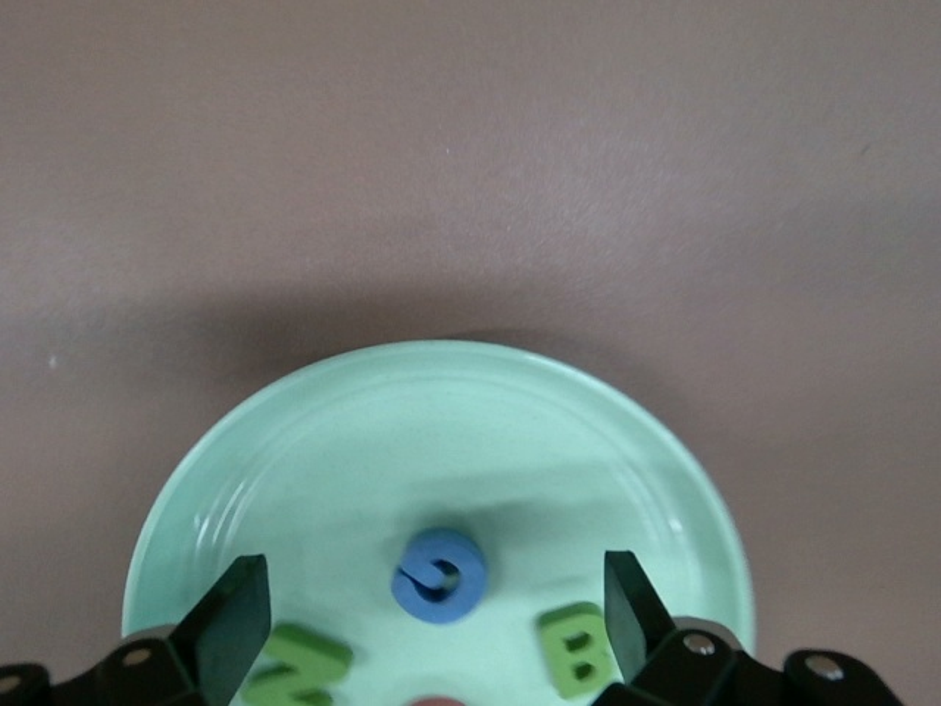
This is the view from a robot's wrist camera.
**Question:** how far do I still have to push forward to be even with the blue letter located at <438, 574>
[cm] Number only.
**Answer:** 2.5

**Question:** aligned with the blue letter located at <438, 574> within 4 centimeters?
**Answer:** yes

